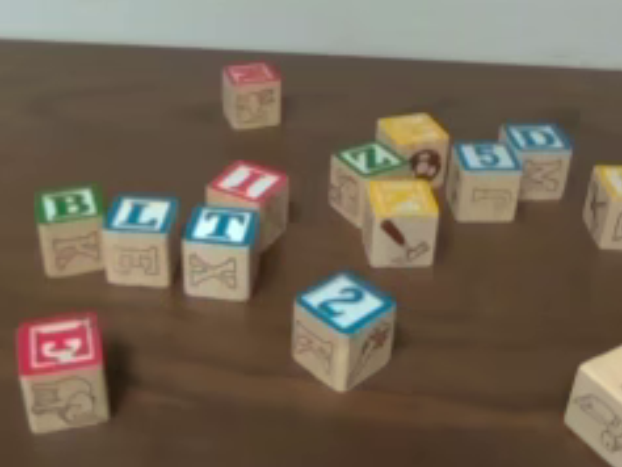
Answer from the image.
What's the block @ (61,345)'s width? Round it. 3 cm
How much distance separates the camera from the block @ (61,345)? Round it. 31 cm
